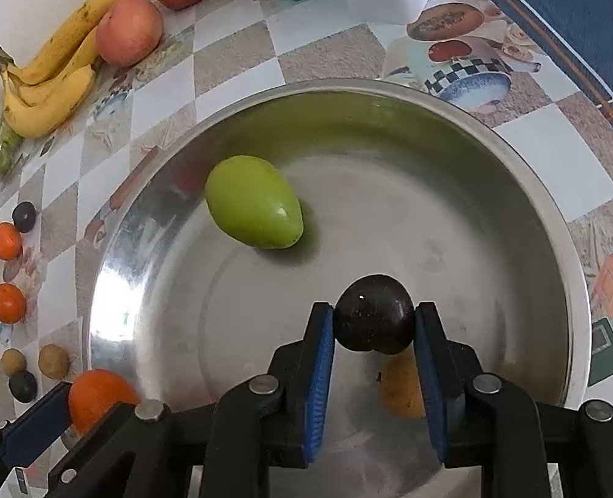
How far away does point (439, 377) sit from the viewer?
7.9cm

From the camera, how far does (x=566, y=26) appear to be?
16.6 cm

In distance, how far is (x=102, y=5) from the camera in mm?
304

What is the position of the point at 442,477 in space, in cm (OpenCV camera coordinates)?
(5.0, 9.4, 12.5)

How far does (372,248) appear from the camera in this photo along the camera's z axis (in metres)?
0.170

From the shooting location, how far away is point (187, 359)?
0.620 feet

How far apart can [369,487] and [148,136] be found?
0.267m

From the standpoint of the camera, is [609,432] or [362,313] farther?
[362,313]

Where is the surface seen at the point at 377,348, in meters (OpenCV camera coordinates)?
(0.022, 0.032, 0.116)

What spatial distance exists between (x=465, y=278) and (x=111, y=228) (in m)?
0.188

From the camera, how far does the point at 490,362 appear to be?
0.133 meters

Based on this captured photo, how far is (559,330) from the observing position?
0.105m

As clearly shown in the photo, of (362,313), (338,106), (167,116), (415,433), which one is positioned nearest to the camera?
(362,313)

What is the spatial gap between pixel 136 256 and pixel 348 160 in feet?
0.429

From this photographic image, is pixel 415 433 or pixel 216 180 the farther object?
pixel 216 180

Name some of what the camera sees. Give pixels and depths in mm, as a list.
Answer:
- dark fruit (374, 322): 112 mm
- green mango (254, 210): 166 mm
- metal bowl (569, 287): 104 mm
- small yellow-brown fruit (401, 388): 125 mm

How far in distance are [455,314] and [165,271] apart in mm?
157

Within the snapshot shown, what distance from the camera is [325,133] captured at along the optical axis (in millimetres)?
185
